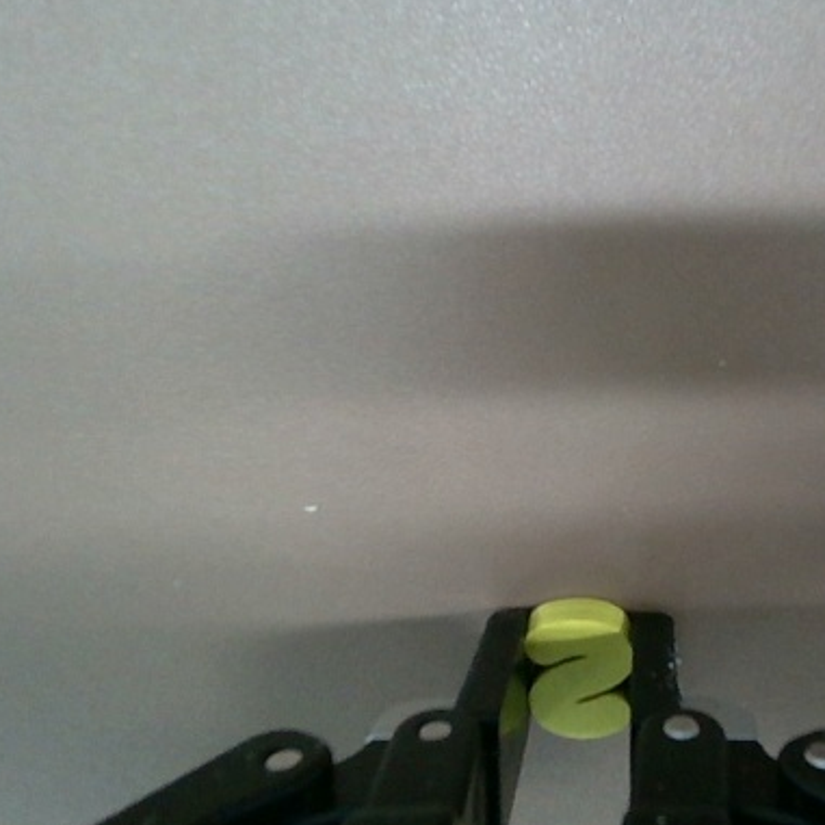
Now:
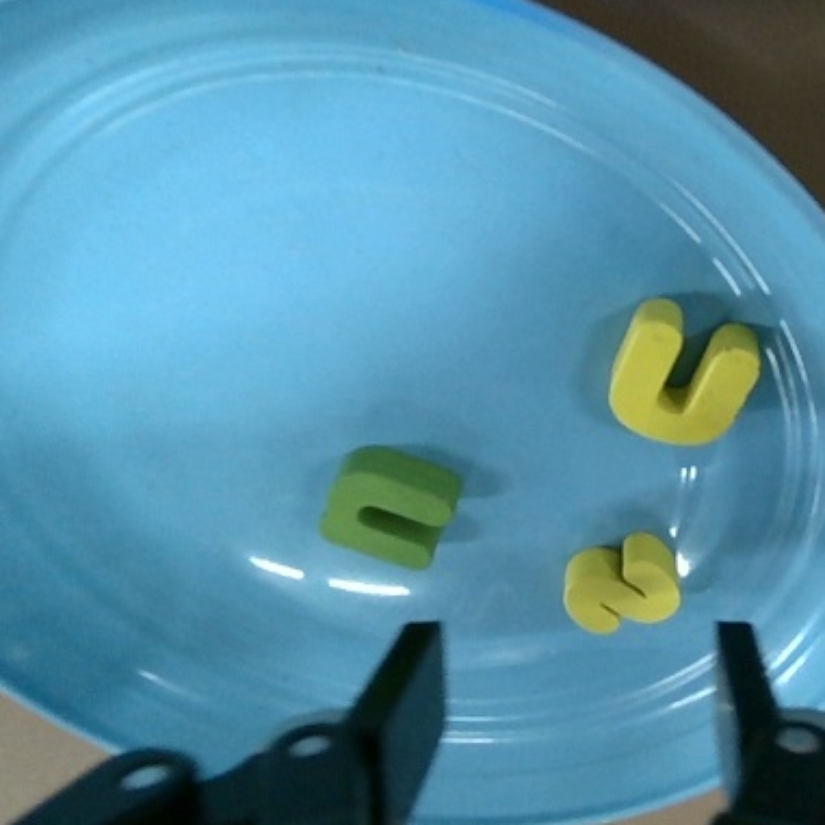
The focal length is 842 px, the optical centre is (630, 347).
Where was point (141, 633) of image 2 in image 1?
out of view
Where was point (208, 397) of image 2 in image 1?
out of view
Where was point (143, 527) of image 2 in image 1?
out of view
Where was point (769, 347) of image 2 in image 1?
out of view
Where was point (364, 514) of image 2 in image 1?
out of view
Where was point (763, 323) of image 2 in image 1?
out of view
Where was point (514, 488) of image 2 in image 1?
out of view
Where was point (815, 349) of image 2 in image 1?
out of view
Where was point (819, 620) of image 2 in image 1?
out of view
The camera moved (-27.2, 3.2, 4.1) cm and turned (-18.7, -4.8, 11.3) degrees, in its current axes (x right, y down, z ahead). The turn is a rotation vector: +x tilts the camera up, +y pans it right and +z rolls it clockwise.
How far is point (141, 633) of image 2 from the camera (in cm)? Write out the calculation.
In image 1: out of view, so can't triangulate
Depth ≈ 18.5 cm
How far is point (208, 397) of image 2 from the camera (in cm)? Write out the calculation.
In image 1: out of view, so can't triangulate
Depth ≈ 15.8 cm
